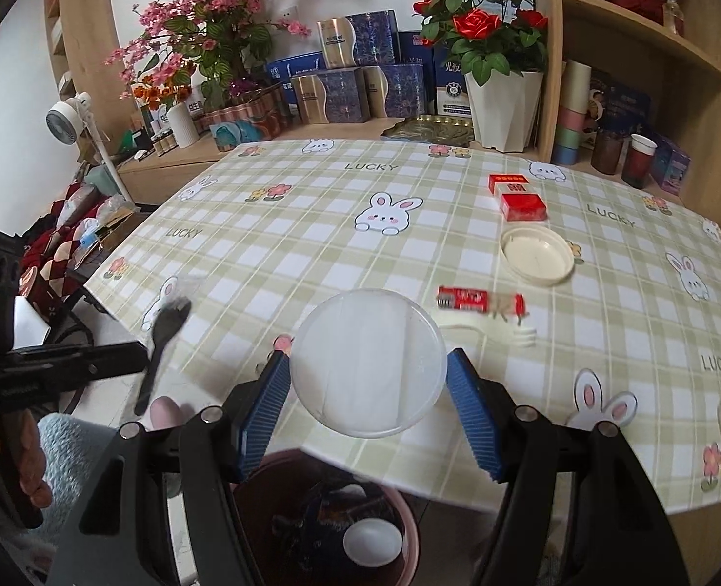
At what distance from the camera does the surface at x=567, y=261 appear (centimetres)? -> 27.8 centimetres.
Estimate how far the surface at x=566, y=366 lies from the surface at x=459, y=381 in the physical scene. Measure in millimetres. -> 180 millimetres.
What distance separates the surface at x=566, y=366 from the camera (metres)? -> 0.213 metres.
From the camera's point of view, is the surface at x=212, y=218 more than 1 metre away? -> No.
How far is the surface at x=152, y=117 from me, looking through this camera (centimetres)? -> 117.2 centimetres.
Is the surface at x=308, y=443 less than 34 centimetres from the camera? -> Yes.
